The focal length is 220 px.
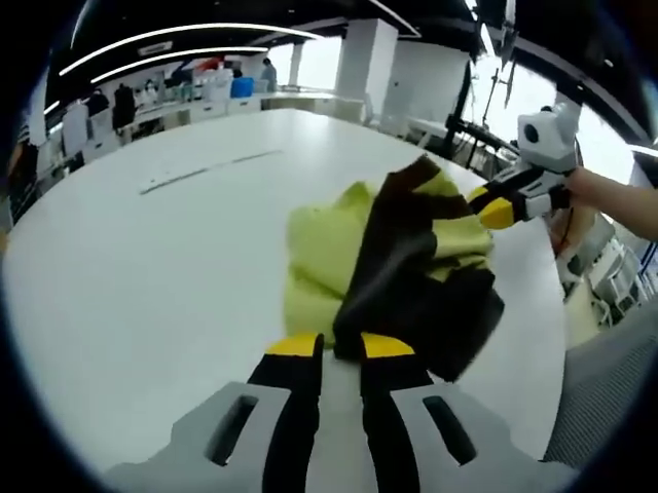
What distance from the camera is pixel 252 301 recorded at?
0.150m

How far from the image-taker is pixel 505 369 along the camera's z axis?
120mm

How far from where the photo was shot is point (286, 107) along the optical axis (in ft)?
7.327

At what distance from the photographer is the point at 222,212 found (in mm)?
224

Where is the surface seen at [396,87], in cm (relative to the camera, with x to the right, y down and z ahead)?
(118.9, -317.1, 350.1)

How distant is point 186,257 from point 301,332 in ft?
0.426

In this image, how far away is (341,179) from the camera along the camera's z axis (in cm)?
32.6

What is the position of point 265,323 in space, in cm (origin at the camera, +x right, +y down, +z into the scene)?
(-5.0, 5.5, 13.9)

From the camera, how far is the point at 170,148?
1.266 feet

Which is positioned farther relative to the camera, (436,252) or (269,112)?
(269,112)

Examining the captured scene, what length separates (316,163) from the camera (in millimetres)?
363

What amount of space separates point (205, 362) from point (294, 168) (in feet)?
0.986

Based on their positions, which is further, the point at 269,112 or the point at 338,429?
the point at 269,112

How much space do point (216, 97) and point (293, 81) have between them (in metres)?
3.747

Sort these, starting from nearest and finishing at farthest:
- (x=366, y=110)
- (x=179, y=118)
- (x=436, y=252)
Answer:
(x=436, y=252), (x=179, y=118), (x=366, y=110)

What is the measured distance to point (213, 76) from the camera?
140.6 cm

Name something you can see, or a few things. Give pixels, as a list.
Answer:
- white table (144, 266)

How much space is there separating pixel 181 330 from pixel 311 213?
161 millimetres
